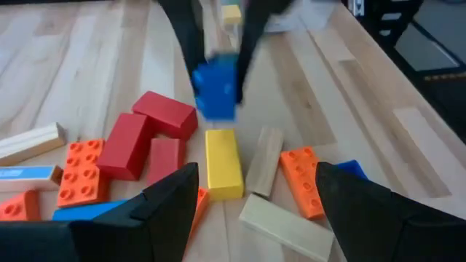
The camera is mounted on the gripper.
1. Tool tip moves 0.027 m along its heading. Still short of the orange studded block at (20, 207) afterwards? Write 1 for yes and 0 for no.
1
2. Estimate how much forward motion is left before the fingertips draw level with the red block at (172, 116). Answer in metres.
0.132 m
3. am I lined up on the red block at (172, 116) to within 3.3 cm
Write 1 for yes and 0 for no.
0
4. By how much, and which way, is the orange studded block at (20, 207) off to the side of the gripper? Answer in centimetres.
18.5 cm left
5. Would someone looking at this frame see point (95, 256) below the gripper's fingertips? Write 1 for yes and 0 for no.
1
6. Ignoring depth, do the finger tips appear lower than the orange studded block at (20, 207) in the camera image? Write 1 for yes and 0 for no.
0
